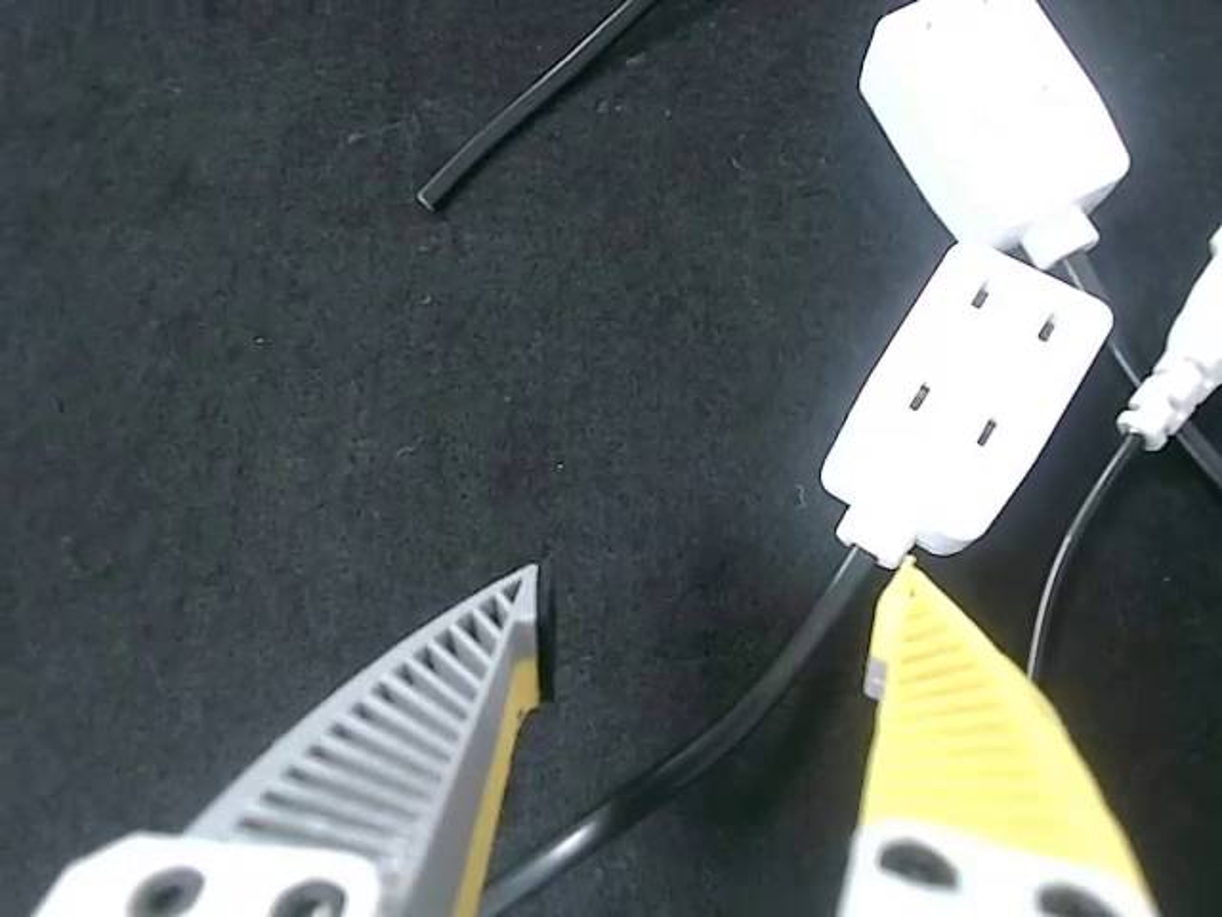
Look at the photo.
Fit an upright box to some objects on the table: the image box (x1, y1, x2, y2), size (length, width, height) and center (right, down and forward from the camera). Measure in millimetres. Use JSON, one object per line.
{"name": "white plastic connector", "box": [821, 245, 1111, 567], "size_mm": [56, 30, 20], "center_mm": [60, -7, 158]}

